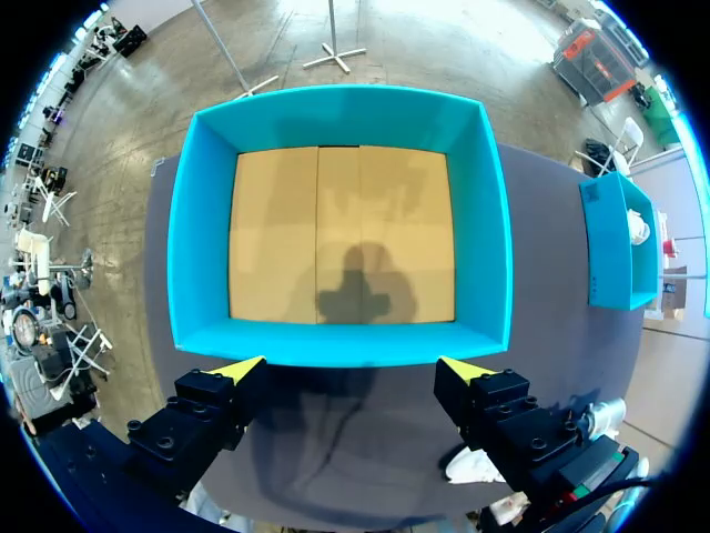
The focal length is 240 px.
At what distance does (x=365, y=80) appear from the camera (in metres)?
1.137

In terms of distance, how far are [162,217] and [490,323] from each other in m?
0.574

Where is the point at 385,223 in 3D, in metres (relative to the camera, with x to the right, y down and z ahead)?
(0.047, -0.071, 0.339)

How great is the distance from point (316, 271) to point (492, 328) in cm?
24.7

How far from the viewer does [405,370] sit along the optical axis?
0.343 m

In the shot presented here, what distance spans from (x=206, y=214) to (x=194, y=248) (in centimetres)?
5.4

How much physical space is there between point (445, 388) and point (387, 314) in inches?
9.77

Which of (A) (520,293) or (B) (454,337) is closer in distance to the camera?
(B) (454,337)

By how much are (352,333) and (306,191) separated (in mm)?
217

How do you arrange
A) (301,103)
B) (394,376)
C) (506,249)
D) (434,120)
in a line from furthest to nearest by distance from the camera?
1. (394,376)
2. (434,120)
3. (301,103)
4. (506,249)

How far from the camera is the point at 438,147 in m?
0.323

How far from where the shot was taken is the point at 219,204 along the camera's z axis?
303 millimetres

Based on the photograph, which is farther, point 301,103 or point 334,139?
point 334,139

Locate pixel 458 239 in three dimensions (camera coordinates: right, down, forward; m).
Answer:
(0.157, -0.049, 0.323)

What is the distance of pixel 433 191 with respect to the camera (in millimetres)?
339

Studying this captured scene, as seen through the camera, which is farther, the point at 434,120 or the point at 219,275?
the point at 219,275

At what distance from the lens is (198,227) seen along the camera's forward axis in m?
0.253

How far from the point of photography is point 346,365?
206mm

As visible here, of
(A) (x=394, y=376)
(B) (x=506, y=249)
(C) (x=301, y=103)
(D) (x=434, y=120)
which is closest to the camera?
(B) (x=506, y=249)

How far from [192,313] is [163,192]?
0.995ft

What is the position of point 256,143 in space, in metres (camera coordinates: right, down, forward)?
(-0.155, -0.206, 0.315)

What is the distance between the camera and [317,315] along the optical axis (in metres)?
0.338

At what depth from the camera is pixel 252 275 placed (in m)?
0.338
